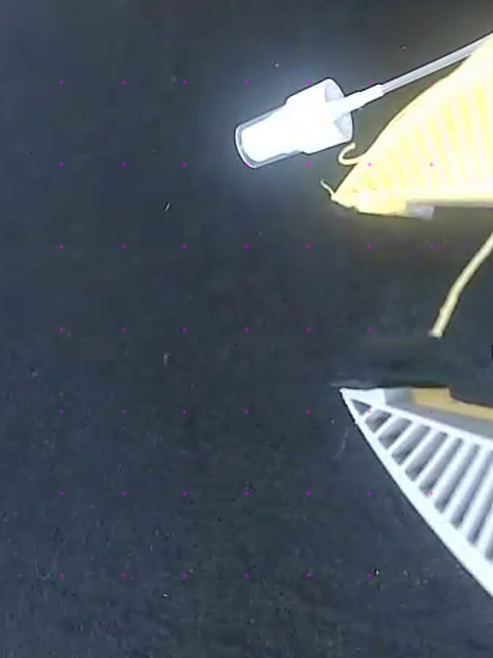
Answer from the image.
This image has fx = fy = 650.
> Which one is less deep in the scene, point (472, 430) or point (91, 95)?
Point (472, 430)
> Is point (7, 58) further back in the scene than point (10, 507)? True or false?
True
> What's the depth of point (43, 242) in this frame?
32.9 cm
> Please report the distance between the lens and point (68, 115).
33.1 cm
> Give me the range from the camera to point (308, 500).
23.8 cm
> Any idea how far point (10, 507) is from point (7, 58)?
24.0 cm
